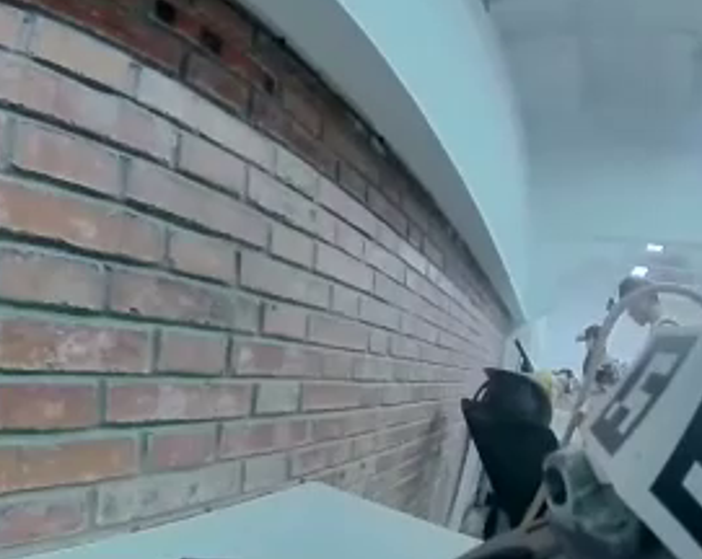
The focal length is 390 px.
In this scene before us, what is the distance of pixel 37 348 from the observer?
0.26 metres

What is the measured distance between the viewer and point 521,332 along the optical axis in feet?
10.67

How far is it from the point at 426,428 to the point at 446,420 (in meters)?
0.31

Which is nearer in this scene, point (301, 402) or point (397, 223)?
point (301, 402)

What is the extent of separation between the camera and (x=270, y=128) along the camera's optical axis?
22.90 inches

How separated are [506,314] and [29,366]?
306.8cm

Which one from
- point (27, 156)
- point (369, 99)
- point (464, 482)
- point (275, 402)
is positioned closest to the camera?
point (27, 156)

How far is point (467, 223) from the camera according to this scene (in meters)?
1.33

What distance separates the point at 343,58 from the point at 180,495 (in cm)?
67.2

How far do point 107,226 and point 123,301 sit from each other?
0.256 ft

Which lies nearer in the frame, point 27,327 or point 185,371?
point 27,327

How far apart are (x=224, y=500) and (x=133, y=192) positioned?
42.1 cm

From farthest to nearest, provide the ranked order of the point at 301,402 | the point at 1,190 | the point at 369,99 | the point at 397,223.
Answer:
the point at 397,223
the point at 369,99
the point at 301,402
the point at 1,190

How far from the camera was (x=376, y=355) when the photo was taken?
919 millimetres

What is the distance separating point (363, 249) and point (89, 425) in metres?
0.64

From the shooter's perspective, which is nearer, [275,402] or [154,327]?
[154,327]

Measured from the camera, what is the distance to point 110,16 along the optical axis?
347mm

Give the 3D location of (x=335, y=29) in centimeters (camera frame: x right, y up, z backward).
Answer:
(0.2, 35.0, -55.2)

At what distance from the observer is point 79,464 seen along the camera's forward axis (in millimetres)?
281

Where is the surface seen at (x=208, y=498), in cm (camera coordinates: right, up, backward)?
(-17.0, -28.9, -44.1)

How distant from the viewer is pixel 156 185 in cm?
39.2

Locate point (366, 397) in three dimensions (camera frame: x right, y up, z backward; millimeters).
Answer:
(43, -255, -875)

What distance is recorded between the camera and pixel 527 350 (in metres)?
3.18
